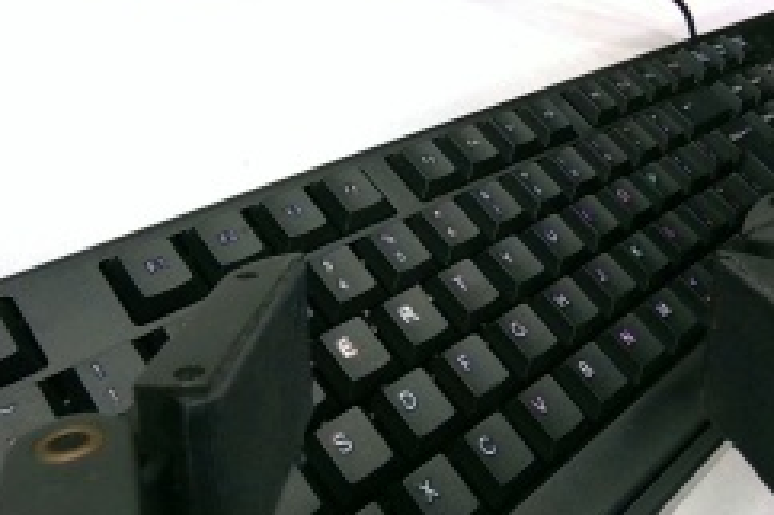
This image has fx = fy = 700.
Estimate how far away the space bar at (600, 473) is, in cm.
17.0
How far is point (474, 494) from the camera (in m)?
0.157
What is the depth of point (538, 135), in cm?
23.9
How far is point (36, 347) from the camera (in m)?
0.146
